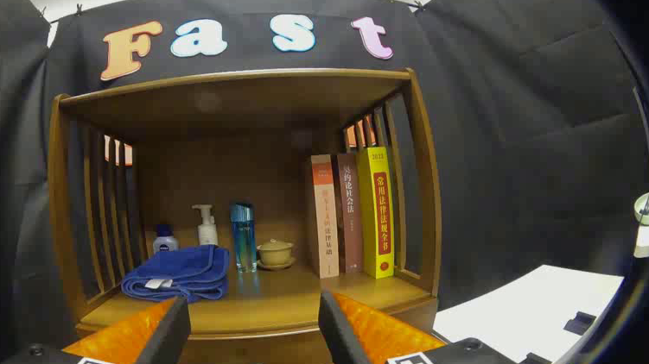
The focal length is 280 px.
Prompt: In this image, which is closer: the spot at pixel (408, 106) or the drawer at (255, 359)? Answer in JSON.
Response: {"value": "drawer at (255, 359)"}

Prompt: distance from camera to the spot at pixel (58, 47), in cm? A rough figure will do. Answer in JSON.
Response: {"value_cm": 79}

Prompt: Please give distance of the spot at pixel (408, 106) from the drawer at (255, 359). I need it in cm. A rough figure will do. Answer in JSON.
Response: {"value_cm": 50}

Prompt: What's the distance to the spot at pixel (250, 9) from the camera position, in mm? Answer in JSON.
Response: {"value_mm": 1102}

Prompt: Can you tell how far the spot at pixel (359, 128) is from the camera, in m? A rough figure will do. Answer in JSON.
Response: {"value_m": 0.67}

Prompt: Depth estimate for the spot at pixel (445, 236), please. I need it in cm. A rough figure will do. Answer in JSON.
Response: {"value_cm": 119}

